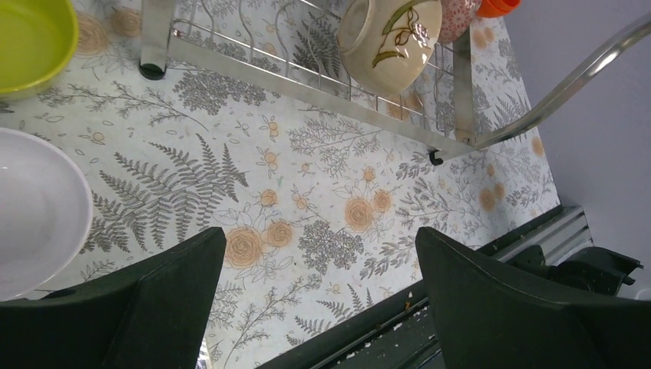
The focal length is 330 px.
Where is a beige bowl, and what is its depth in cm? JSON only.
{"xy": [389, 28], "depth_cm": 30.0}
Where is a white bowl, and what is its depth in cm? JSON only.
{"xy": [46, 203], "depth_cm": 24.6}
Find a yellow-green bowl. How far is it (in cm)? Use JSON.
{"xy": [39, 28], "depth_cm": 26.2}
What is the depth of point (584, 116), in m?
0.655
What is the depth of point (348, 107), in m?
0.338
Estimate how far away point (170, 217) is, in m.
0.298
